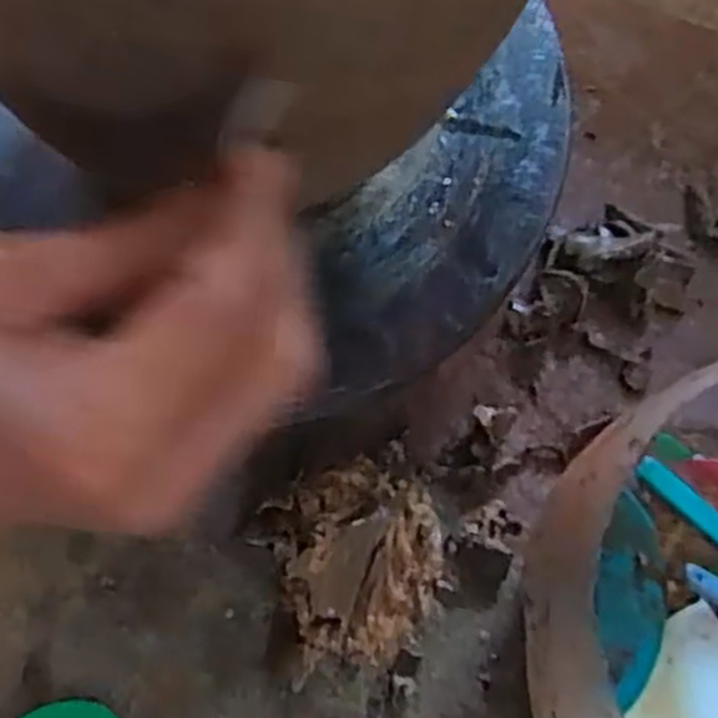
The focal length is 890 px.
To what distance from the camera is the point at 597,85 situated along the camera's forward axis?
592 millimetres

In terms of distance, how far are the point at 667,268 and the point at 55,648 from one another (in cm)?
40.1

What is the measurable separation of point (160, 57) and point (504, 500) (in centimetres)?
32.9

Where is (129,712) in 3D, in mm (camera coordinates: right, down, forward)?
(-114, 174, 434)

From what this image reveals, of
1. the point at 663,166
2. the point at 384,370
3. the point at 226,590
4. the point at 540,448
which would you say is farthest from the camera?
the point at 663,166

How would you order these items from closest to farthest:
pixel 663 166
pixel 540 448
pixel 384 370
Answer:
pixel 384 370
pixel 540 448
pixel 663 166

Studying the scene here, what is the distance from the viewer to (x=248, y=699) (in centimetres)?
44.5

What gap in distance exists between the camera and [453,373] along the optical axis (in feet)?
1.679

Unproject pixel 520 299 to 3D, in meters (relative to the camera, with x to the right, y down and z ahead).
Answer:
(0.090, -0.035, 0.528)

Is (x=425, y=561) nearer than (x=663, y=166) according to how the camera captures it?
Yes

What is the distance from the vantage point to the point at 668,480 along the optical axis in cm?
48.4

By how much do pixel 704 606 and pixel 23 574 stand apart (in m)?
0.341

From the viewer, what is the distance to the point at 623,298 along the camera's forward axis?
52.6cm

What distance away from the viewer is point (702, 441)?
498 millimetres

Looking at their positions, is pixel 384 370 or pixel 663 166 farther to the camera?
pixel 663 166

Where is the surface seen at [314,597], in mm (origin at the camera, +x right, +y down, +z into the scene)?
(-23, 117, 441)

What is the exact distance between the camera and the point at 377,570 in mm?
468

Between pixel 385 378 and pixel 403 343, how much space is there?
0.71 inches

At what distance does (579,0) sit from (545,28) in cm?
15.5

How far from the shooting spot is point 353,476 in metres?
0.471

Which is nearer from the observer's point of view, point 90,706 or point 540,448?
point 90,706

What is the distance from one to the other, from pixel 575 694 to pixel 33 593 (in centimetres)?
26.6

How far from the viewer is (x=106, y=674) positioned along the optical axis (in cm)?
43.9
